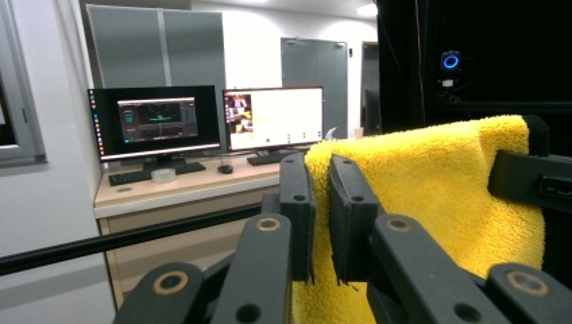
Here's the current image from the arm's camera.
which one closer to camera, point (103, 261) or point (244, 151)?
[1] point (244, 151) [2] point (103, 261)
[2] point (103, 261)
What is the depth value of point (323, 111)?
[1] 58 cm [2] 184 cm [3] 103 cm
[2] 184 cm
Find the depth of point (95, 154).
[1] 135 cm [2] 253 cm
[1] 135 cm
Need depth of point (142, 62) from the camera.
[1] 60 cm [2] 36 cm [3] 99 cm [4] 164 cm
[4] 164 cm
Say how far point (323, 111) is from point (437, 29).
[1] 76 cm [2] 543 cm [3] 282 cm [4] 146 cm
[1] 76 cm
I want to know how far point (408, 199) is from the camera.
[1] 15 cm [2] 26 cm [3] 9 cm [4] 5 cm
[1] 15 cm
